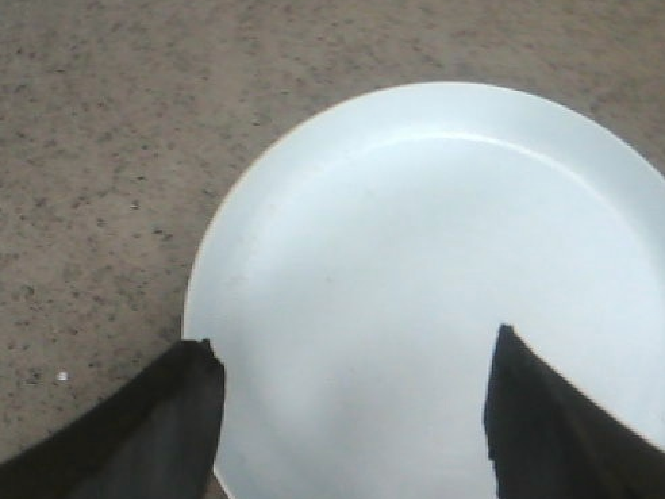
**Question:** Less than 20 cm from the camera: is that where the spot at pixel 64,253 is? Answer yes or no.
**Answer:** No.

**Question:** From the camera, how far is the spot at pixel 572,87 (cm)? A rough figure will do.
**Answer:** Around 28 cm.

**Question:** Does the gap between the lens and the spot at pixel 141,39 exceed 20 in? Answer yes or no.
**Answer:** No.

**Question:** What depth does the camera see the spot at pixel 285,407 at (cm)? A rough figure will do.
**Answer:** Around 22 cm.

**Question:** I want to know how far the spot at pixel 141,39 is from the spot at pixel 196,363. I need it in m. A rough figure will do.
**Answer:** Around 0.20 m.

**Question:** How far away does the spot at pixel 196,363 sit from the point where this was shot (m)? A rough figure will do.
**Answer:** Around 0.11 m.

